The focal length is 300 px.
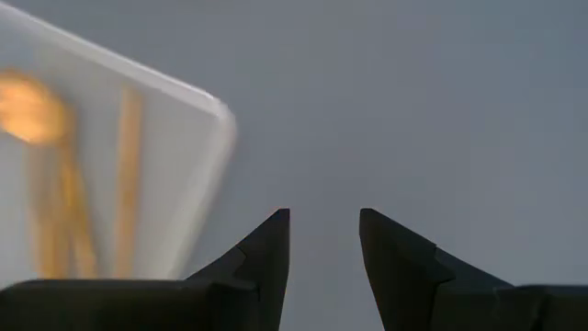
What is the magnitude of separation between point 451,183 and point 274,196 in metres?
0.151

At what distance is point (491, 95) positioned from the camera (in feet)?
0.818

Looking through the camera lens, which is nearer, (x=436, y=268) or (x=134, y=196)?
(x=436, y=268)

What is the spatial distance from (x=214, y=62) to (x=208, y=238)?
143 mm

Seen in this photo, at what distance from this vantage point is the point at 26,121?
233mm

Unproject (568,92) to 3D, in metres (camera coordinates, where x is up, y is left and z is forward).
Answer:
(0.065, -0.232, 0.252)

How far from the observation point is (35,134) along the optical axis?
0.768ft

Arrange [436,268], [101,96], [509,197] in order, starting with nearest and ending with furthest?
[436,268]
[101,96]
[509,197]

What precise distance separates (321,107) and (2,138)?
0.836 feet

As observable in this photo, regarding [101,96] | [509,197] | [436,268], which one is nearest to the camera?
[436,268]

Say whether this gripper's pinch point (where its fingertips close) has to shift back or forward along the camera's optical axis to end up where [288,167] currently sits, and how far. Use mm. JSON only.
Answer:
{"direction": "forward", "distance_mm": 136}

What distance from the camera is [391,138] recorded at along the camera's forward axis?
24.8 centimetres

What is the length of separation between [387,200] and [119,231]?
0.223m

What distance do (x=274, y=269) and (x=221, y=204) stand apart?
0.599 ft

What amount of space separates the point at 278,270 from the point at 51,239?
0.254 metres

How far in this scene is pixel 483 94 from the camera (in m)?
0.249

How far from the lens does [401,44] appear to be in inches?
9.58

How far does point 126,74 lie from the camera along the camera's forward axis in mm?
234

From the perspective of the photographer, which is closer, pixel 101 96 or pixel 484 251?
pixel 101 96

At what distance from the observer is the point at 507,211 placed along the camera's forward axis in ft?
0.840

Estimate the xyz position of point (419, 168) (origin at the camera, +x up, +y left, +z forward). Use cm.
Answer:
(0.0, -10.3, 25.0)

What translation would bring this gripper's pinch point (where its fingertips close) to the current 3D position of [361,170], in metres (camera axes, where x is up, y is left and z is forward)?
(0.017, -0.044, 0.139)

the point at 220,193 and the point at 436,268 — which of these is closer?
the point at 436,268

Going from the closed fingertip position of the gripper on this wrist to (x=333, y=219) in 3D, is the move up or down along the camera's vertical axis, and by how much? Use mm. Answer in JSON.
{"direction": "down", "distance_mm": 23}

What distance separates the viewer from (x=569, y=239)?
0.260m

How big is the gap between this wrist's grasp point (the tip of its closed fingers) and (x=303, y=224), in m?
0.142

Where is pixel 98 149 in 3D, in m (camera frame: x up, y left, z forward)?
(0.015, 0.159, 0.237)
